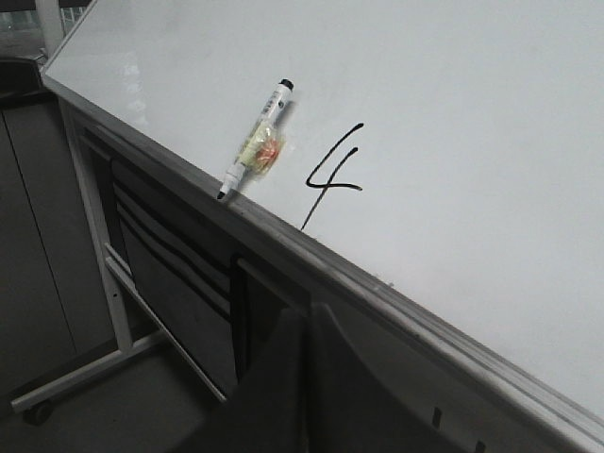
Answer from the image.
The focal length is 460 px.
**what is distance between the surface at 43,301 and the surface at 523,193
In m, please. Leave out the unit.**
1.113

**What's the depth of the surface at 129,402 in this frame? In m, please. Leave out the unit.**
1.230

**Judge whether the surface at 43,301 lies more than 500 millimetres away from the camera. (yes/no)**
yes

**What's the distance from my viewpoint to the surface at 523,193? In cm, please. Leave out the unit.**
30.1

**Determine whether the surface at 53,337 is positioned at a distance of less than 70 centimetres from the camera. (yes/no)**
no

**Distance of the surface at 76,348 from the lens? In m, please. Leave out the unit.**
1.202

